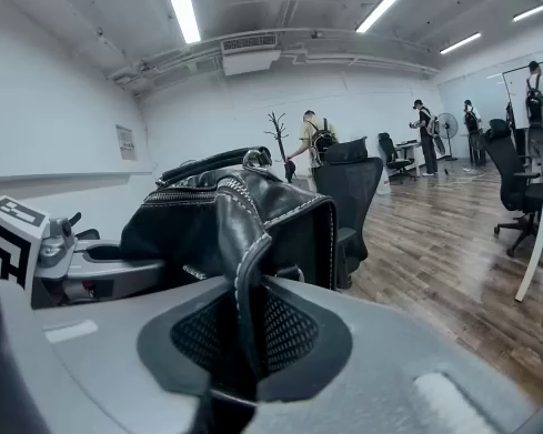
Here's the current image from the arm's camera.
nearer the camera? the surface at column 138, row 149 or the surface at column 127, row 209 surface at column 127, row 209
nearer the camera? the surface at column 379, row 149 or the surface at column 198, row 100 surface at column 198, row 100
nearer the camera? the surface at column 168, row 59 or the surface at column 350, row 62 surface at column 168, row 59
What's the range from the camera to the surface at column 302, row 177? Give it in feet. 7.7
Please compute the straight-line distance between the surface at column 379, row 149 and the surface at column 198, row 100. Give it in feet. 12.7
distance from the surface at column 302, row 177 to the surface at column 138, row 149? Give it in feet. 9.0
